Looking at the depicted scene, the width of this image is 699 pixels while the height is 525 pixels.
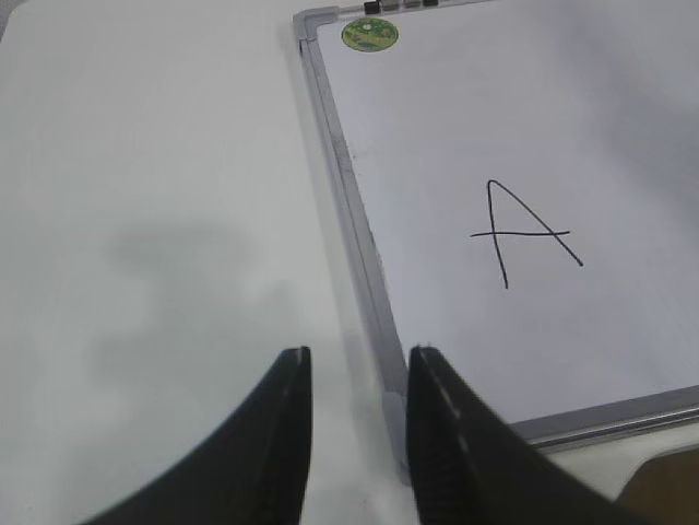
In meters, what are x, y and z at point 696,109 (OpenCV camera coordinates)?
(0.281, -0.109, 0.440)

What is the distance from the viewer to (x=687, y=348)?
320mm

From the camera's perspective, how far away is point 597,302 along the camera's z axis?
1.114 feet

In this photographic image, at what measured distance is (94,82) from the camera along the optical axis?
479mm

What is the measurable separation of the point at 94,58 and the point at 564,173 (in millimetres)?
424

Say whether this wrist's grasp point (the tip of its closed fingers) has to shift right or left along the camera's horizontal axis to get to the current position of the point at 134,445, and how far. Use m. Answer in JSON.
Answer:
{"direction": "left", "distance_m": 0.120}

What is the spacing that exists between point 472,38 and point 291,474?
48.8cm

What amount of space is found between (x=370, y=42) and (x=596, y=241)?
274 millimetres

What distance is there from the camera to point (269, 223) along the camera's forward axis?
15.15 inches

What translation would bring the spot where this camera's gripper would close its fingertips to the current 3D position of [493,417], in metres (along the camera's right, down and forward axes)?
(0.021, -0.007, -0.031)

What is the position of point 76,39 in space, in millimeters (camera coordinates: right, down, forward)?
(-260, -195, 518)

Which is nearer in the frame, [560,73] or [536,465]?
[536,465]

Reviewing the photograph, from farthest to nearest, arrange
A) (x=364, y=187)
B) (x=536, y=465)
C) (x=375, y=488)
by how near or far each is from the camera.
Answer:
(x=364, y=187) > (x=375, y=488) > (x=536, y=465)

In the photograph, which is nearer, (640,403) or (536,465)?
(536,465)

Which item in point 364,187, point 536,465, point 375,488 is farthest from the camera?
point 364,187

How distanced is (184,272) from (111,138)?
15.3 cm

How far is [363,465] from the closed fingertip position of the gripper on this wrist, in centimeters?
18.8

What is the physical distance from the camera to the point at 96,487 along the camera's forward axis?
28.5cm

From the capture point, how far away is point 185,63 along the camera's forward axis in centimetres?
49.3

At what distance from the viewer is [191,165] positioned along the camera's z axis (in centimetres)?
41.9

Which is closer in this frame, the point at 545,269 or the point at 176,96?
the point at 545,269

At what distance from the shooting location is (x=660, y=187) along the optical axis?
39.3 centimetres

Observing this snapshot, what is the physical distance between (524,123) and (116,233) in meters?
0.323

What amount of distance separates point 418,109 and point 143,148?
0.738 ft

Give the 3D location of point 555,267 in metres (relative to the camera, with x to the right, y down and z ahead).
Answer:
(0.135, 0.015, 0.355)

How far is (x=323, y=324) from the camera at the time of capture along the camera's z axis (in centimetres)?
33.7

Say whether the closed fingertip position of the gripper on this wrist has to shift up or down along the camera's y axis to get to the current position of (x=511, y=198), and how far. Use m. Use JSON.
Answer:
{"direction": "up", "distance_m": 0.069}
